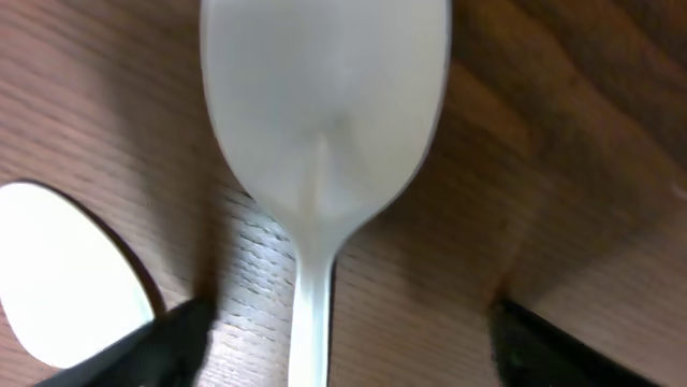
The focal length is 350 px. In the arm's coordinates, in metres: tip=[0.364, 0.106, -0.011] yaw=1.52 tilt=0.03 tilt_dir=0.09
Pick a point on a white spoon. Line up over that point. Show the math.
White spoon: pixel (325, 68)
Spot straight below the gripper: (342, 312)
Gap right in the image ≈ -0.003 m
Gap up in the image ≈ 0.065 m
Image right, in the arm's axes = (cos(yaw), sin(yaw)) = (cos(1.52), sin(1.52)) = (0.051, 0.999)
Image up, in the arm's axes = (-sin(yaw), cos(yaw)) = (-0.999, 0.051)
Move = gap right * image right + gap up * image up = -0.003 * (0.051, 0.999) + 0.065 * (-0.999, 0.051) = (-0.065, 0.000) m
Goal = tip + move = (0.364, 0.106) + (-0.065, 0.000) = (0.299, 0.106) m
Distance to move = sqrt((-0.065)^2 + 0.000^2) = 0.065 m
Lined up to begin with (within 0.02 m)? 0.065 >= 0.02, so no
